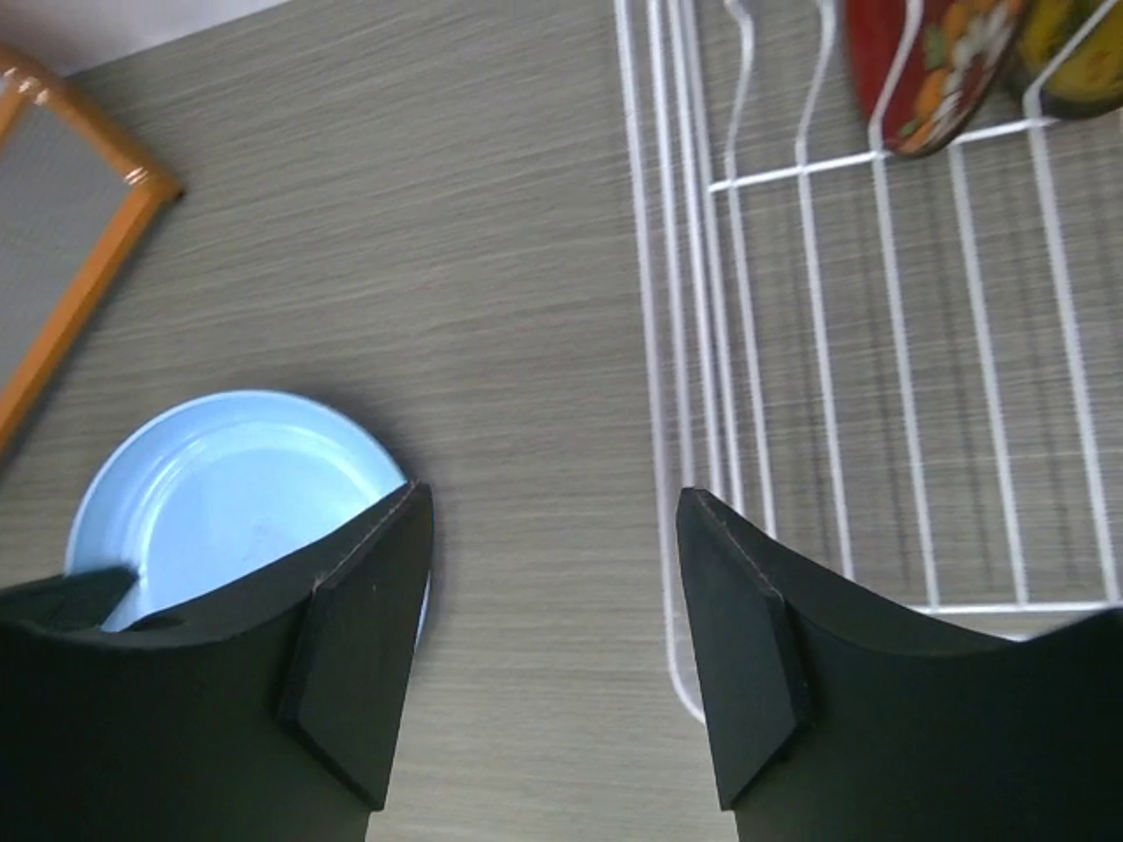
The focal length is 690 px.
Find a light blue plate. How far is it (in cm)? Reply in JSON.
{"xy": [232, 481], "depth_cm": 38.8}
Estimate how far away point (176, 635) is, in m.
0.067
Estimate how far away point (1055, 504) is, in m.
0.276
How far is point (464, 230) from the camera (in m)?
0.383
